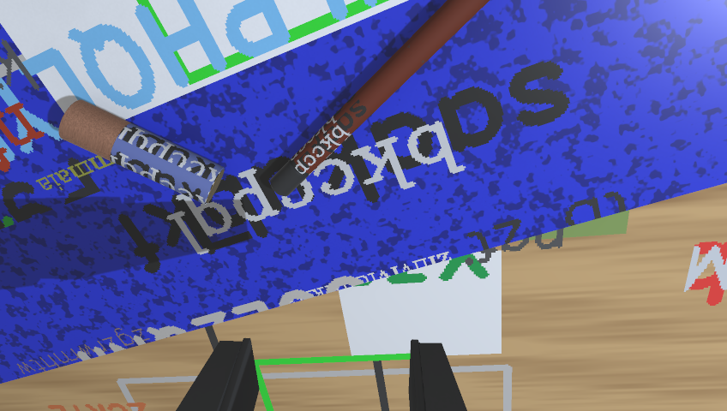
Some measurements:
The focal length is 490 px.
What depth would a depth sensor at the camera report for pixel (45, 286)? In cm, please. Leave out the unit.
20.5
Quick one: depth of pixel (705, 376)? In cm, please. Leave out the unit.
20.4
How much more depth does pixel (321, 190) have than the pen at (375, 92)? In cm, please. Leave out the unit.
2.7
